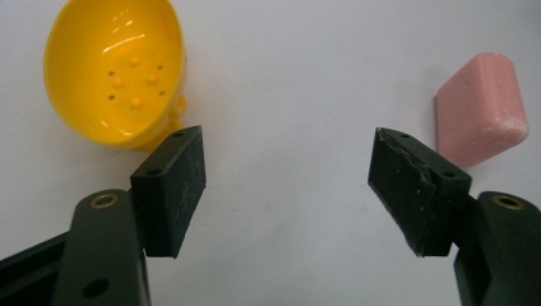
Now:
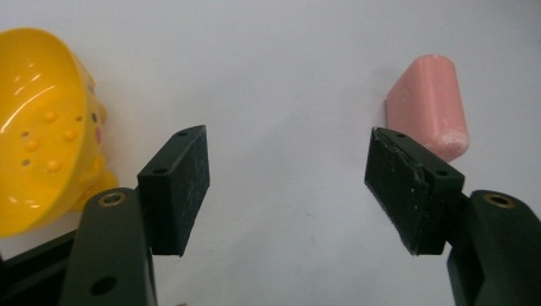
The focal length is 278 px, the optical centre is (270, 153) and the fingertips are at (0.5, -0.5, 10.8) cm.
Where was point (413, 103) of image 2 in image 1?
[472, 94]
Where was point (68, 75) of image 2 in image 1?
[157, 26]
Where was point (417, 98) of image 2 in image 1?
[477, 89]
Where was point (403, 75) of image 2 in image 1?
[459, 72]
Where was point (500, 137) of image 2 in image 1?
out of view
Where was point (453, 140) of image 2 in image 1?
[514, 127]
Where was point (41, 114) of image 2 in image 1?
[128, 58]
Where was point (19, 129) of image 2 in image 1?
[107, 68]
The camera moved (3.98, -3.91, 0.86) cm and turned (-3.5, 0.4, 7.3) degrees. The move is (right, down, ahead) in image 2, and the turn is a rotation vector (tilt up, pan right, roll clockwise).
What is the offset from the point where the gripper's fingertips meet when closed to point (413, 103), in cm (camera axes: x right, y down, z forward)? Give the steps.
In image 1: (472, 94)
Lens distortion: small
Without the rotation = (472, 94) rotated by (3.5, -0.4, -7.3) degrees = (462, 51)
Disparity in y = 51 - 103 = -52 px
Pixels from centre = 51 - 153 = -102 px
Depth = (focal length * move down - pixels from centre * move ahead) / disparity = (278 * (-3.91) - (-102) * 0.86) / (-52) = (-1086.98 - (-87.72)) / (-52) = -999.26 / (-52) = 19.2 cm
Right of the camera = (x - centre x) * depth / focal length = (413 - 270) * 19.2 / 278 = 9.9 cm
Down from the camera = (y - centre y) * depth / focal length = (103 - 153) * 19.2 / 278 = -3.5 cm
Offset = (right, down, depth) - fingertips = (9.9, -3.5, 19.2) - (0.5, -0.5, 10.8) = (9.4, -3.0, 8.4) cm
Between the fingers? no
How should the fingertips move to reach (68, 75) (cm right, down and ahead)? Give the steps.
In image 1: (157, 26)
Lens distortion: small
Without the rotation = (157, 26) rotated by (3.5, -0.4, -7.3) degrees = (135, 21)
Disparity in x = 135 - 68 = 67 px
Pixels from centre = 135 - 270 = -135 px
Depth = (focal length * move right - pixels from centre * move ahead) / disparity = (278 * 3.98 - (-135) * 0.86) / 67 = (1106.44 - (-116.1)) / 67 = 1222.54 / 67 = 18.2 cm
Right of the camera: about -13.5 cm
Down from the camera: about -5.1 cm
Offset = (right, down, depth) - fingertips = (-13.5, -5.1, 18.2) - (0.5, -0.5, 10.8) = (-14.0, -4.6, 7.4) cm
Between the fingers? no
